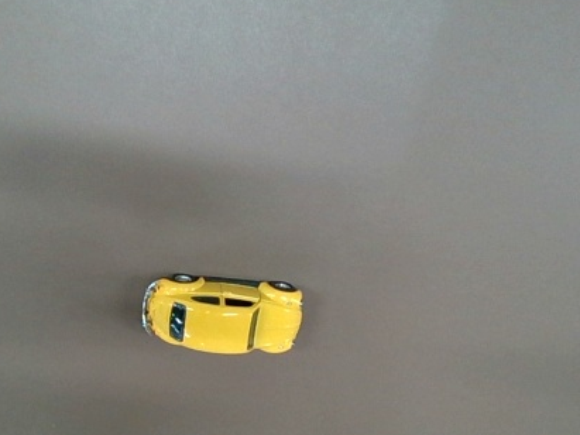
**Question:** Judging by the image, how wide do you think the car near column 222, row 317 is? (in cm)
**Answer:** 5.0

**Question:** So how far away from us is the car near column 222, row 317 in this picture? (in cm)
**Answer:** 35.4

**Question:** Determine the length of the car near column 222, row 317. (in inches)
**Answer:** 4.3

